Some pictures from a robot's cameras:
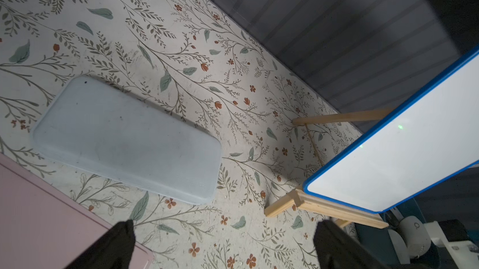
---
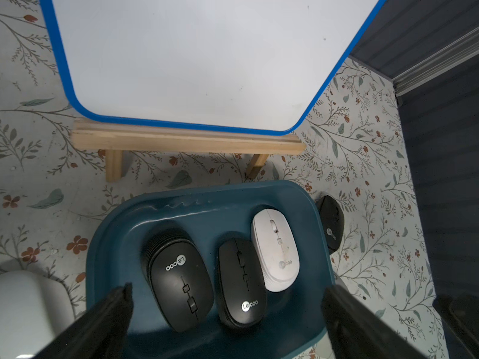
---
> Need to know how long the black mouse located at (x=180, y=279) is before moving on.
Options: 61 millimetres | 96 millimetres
96 millimetres
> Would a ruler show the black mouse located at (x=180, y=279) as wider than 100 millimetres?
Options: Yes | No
No
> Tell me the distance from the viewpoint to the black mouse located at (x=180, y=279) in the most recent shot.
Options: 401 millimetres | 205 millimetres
205 millimetres
